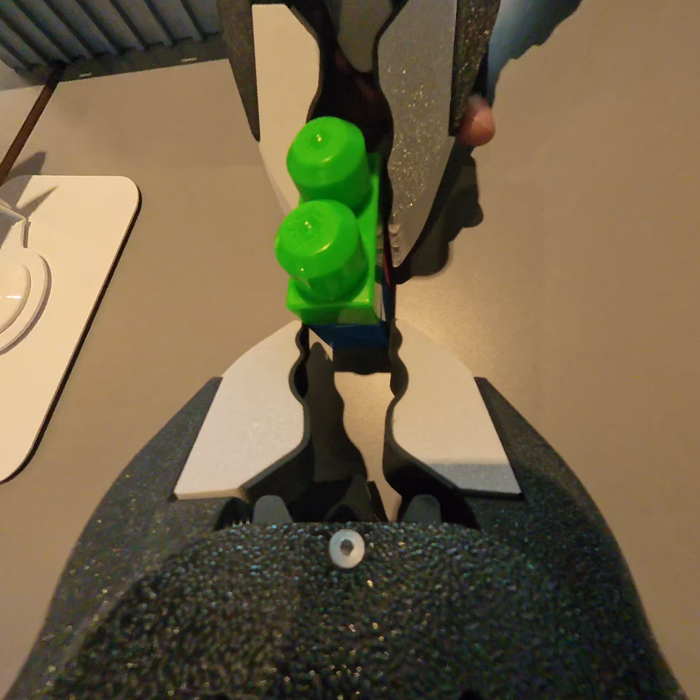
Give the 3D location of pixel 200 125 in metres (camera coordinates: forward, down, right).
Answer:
(0.229, -0.175, -0.117)

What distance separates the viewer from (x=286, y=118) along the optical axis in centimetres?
12.0

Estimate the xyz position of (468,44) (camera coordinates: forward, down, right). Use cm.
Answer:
(9.9, -10.3, 4.0)

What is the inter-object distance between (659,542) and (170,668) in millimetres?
157

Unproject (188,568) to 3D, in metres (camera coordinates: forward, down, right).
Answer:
(0.047, 0.035, -0.026)

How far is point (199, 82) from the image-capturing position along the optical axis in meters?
0.24

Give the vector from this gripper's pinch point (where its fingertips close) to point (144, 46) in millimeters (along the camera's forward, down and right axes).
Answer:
(117, -272, -187)

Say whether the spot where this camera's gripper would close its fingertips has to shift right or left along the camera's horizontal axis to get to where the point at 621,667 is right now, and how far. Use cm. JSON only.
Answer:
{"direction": "right", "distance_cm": 3.7}

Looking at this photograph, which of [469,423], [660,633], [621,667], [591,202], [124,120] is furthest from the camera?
[124,120]

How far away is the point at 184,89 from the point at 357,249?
0.28 metres

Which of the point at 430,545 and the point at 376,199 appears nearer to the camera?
the point at 430,545

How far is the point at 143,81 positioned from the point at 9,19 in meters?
0.14

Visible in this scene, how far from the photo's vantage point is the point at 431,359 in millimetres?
108

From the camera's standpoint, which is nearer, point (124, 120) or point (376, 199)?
point (376, 199)

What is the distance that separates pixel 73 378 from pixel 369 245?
0.701 feet

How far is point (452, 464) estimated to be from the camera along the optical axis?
70mm

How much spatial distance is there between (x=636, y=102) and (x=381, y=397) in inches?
8.05

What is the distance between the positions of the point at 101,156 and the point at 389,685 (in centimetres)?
36.3

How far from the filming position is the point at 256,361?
0.11 meters

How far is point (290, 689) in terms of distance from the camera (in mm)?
36

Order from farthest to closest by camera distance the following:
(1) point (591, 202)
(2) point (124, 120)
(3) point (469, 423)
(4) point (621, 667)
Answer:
(2) point (124, 120)
(1) point (591, 202)
(3) point (469, 423)
(4) point (621, 667)

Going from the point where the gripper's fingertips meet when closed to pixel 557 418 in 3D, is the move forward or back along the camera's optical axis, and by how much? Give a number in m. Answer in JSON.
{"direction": "back", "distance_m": 0.027}

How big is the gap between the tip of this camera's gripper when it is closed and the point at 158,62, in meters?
0.32

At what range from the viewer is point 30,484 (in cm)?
17.7

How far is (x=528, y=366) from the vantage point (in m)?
0.13

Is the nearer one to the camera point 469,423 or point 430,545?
point 430,545

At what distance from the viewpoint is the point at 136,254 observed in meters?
0.21
